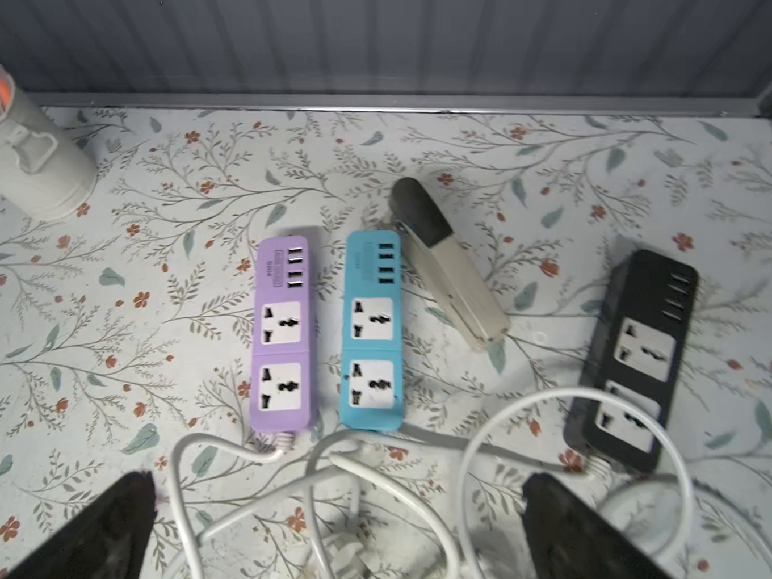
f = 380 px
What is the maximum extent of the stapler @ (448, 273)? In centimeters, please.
14 centimeters
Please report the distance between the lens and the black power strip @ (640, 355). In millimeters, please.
282 millimeters
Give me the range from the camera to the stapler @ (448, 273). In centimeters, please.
31 centimeters
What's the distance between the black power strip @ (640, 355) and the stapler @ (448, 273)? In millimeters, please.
148 millimeters
